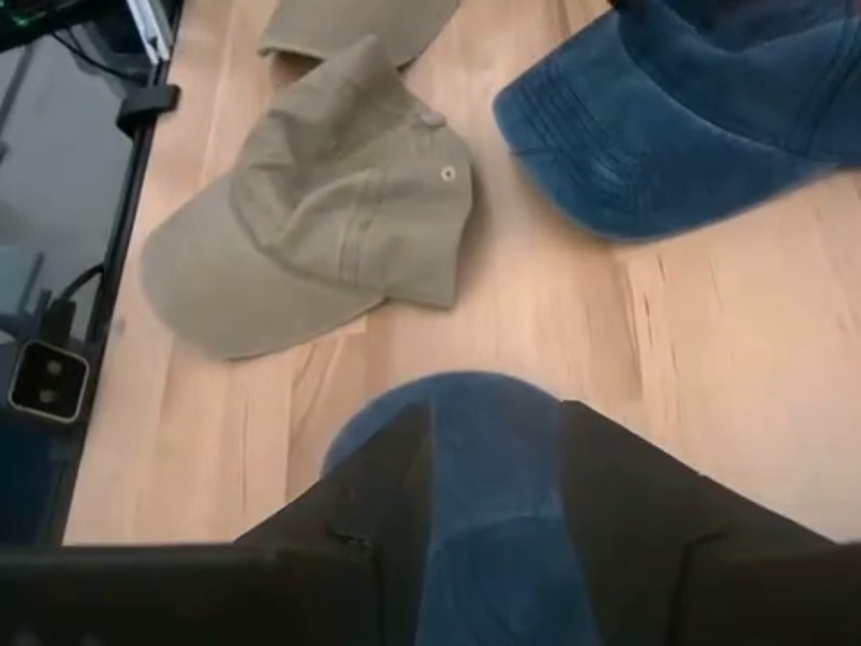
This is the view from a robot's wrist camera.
Calling sorted(objects, key=lambda o: o.y) on pixel coordinates with y pointing down, which is first, the tan hat @ (314,27) or the brim @ (235,302)?
The tan hat
In a 1x2 grid whose cells are indexed by decreasing x, which cell contains the brim @ (235,302), column 1 or column 0?
Column 1
